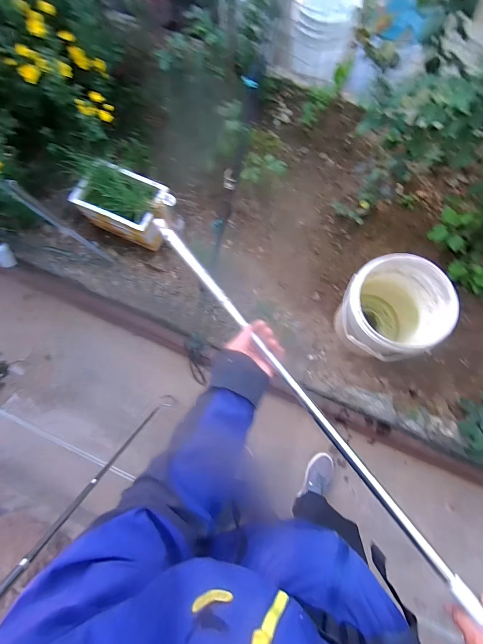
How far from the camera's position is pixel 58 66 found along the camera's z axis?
970mm

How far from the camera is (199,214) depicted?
4.833ft

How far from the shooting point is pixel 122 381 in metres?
1.353

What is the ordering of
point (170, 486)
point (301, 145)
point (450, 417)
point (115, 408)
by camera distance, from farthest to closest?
point (301, 145), point (115, 408), point (450, 417), point (170, 486)

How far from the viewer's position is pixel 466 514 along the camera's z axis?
4.087 ft

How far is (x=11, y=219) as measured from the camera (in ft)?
3.542

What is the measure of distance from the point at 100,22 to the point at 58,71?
633 millimetres

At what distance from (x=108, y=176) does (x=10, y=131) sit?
350 mm

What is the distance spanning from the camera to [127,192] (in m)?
1.146

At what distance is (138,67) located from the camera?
1517 mm

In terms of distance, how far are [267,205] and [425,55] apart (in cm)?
73.8

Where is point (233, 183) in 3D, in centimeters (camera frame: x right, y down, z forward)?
(-2.3, -42.4, 94.2)

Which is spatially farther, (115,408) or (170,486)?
(115,408)

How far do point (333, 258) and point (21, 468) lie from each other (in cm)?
162.8

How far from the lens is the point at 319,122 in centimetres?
155.7

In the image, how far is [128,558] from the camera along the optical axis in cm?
31.4

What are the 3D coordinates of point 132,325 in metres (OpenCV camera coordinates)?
(-0.480, 0.014, 1.365)

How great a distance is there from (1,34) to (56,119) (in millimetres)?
299

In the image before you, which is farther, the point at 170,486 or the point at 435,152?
the point at 435,152

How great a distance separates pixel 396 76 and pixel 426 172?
0.545 metres

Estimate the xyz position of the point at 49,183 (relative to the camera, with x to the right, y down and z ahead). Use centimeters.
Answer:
(-81.1, -58.8, 130.8)

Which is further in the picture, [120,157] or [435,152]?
[435,152]

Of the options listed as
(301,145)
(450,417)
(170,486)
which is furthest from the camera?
(301,145)
